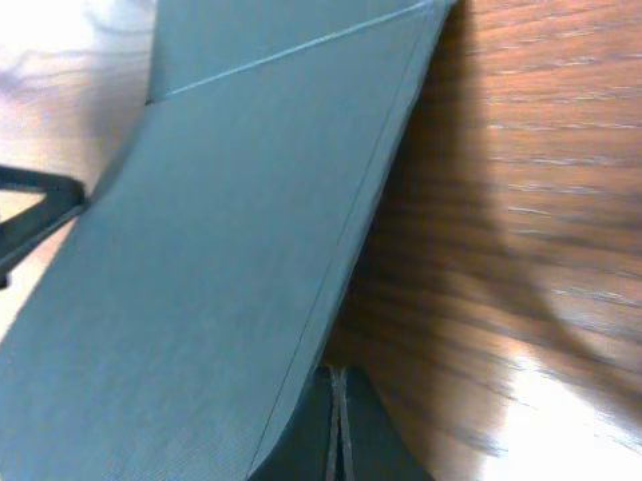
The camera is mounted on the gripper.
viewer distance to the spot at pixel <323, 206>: 11.7cm
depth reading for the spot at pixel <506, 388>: 11.1cm
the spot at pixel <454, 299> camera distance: 12.3cm
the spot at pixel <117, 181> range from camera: 22.3cm
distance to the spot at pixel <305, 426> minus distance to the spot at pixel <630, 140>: -2.5cm
